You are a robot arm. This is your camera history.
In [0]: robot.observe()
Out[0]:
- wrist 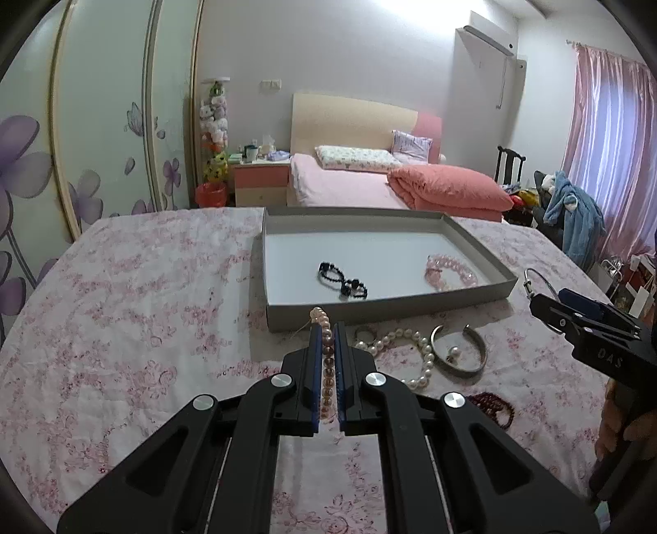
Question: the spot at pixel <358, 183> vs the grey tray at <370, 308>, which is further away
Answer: The spot at pixel <358, 183>.

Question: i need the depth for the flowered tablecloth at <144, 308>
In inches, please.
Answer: 8.7 inches.

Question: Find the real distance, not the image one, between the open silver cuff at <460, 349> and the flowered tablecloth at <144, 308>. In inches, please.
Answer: 13.3 inches.

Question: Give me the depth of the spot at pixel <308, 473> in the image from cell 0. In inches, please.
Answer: 5.0 inches.

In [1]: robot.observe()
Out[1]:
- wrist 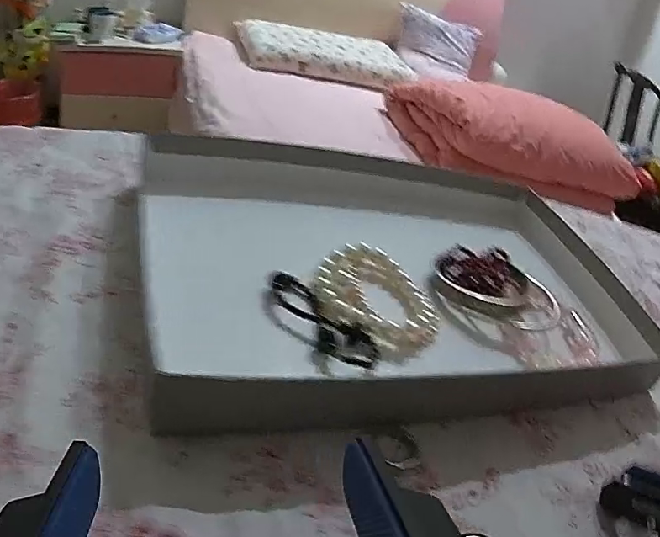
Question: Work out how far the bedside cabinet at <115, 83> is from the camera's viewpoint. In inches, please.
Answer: 68.5 inches.

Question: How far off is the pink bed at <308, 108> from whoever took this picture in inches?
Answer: 60.0 inches.

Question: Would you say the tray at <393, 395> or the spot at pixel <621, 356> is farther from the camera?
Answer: The spot at pixel <621, 356>.

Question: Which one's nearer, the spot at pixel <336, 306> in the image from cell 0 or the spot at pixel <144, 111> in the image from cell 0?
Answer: The spot at pixel <336, 306> in the image from cell 0.

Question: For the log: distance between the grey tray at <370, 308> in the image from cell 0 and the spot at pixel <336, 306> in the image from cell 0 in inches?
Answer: 1.4 inches.

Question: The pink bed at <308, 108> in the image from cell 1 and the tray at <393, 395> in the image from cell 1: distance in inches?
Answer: 56.3 inches.

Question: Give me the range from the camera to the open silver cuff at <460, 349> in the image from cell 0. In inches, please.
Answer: 8.8 inches.

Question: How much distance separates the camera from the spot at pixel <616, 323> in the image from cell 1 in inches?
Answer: 13.4 inches.

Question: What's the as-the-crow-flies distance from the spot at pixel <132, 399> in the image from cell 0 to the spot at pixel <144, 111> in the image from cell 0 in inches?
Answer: 60.1 inches.

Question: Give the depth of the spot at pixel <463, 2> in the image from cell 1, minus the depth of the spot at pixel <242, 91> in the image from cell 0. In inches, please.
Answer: 20.8 inches.

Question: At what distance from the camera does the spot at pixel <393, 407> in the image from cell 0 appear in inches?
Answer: 2.4 inches.

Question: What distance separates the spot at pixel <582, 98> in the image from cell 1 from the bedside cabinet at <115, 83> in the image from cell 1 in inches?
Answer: 102.7 inches.

